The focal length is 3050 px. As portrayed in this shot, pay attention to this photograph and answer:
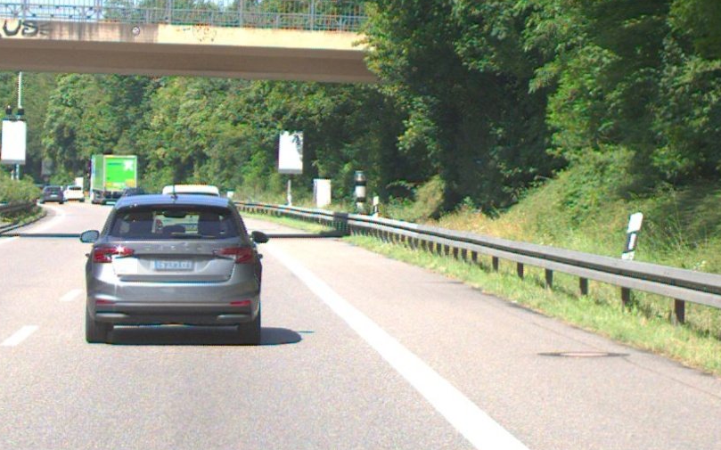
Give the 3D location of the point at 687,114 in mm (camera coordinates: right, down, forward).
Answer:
(6162, -2072, 57939)

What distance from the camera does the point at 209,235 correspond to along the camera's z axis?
28.0m

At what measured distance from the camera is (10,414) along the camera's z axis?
20199 mm

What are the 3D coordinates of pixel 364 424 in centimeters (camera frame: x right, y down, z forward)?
(2, 129, 1981)

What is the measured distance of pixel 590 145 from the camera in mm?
71842

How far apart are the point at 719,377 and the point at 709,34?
24.3m

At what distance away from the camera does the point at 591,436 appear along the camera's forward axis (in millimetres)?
19352

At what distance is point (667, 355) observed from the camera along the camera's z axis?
2846cm

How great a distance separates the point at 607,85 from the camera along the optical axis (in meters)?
68.5

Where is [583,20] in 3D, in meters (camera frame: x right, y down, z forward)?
(5.26, -4.80, 72.37)

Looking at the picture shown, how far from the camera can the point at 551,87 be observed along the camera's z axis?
260ft

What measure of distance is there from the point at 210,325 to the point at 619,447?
10.1 m

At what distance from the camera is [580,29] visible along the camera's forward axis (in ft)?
242

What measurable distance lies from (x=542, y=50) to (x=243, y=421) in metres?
57.9

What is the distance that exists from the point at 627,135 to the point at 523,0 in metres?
5.82

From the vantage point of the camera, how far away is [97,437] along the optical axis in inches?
738
